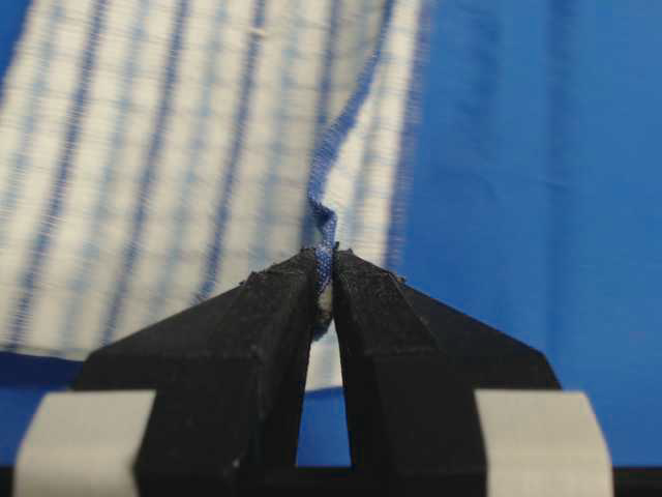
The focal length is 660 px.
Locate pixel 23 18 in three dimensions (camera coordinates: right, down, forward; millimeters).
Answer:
(-98, -74, 216)

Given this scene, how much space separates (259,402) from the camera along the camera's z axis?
0.09 meters

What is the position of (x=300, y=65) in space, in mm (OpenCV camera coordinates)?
(-7, -62, 228)

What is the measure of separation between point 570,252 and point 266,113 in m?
0.11

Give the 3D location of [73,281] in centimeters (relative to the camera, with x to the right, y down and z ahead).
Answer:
(-7.3, 1.1, 19.4)

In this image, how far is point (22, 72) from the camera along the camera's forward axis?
8.25 inches

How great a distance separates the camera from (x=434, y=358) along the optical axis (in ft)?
0.30

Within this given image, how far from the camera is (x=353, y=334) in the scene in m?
0.12

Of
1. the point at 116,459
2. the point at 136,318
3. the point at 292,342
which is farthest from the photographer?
the point at 136,318

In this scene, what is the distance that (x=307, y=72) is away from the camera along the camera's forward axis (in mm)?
228

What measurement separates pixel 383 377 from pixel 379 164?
133 millimetres

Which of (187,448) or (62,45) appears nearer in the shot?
(187,448)

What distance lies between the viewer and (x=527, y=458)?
69 mm

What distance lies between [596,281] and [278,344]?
0.516 ft

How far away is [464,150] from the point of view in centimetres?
23.1

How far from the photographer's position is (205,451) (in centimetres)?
7.3

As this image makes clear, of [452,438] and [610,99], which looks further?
[610,99]

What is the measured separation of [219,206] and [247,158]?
19mm

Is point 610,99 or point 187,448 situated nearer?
point 187,448

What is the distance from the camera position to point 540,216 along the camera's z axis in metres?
0.23

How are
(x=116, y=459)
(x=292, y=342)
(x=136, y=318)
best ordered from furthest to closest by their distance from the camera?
(x=136, y=318) > (x=292, y=342) > (x=116, y=459)

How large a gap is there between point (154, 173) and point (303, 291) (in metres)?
0.10

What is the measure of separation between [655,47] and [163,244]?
0.21 m
